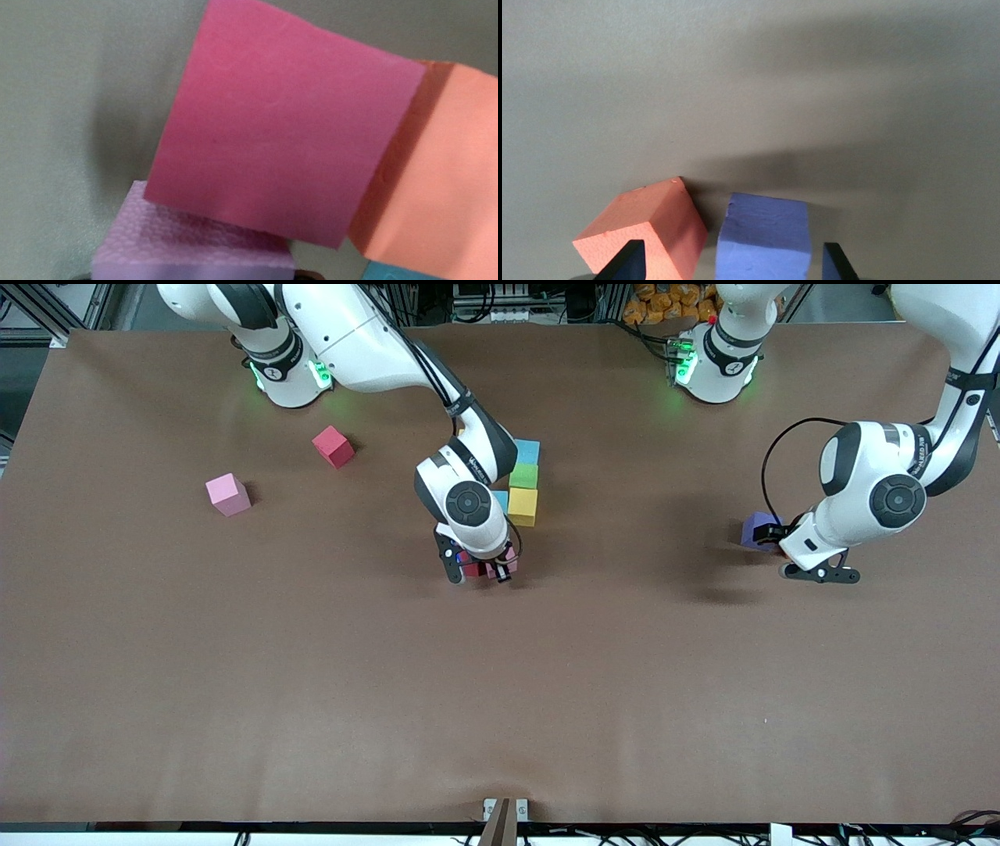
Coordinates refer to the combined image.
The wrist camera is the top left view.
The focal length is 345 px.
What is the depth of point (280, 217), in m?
0.094
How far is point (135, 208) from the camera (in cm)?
12.8
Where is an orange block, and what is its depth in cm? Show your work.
Position in the image: (443, 184)
Opposite edges: (424, 272), (481, 72)
Size in the image = sqrt((481 - 424)^2 + (272 - 72)^2) = 208 px
True size: about 6.2 cm
Distance from the camera = focal length * true size / size in the image = 345 * 6.2 / 208 = 10.3 cm
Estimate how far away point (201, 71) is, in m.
0.083
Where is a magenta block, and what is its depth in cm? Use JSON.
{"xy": [279, 118], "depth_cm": 8.8}
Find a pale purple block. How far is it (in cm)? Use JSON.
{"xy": [196, 277], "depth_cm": 10.0}
